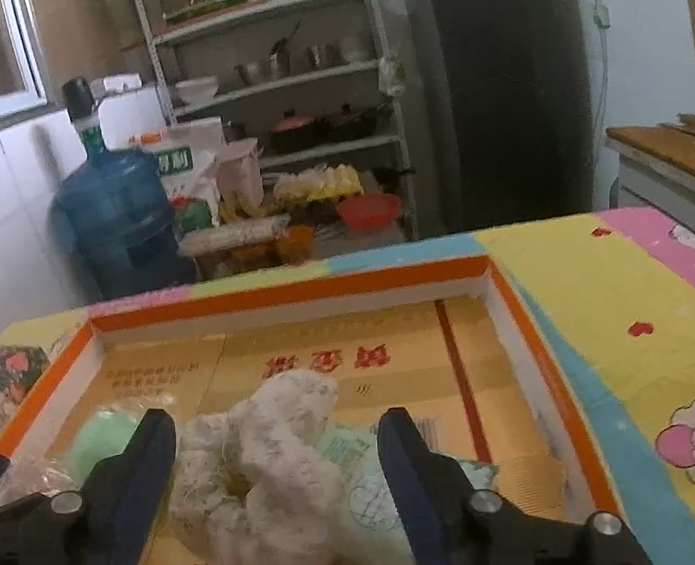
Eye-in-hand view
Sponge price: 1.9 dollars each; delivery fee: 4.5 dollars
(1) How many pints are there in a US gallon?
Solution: 8 pints
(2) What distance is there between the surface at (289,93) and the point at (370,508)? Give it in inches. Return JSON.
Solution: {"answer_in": 84.5}
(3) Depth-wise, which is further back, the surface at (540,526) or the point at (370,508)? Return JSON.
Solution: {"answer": "point at (370,508)"}
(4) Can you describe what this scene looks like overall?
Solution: A shallow cardboard box with an orange rim sits on a table with a colorful cover, holding a fluffy white item and some plastic-wrapped things. Two dark gripper fingers reach in from the bottom of the view. Behind the table are a large blue water bottle and metal shelves with pots and bowls.
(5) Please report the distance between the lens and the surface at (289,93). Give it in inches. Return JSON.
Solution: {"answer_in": 78.9}
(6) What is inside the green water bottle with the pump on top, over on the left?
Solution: The large water bottle on the left is blue, not green, and its contents can't be made out.
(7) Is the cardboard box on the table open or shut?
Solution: Open at the top
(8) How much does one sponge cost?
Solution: 1.9 dollars
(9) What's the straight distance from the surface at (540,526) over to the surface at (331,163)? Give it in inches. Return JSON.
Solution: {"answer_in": 79.6}
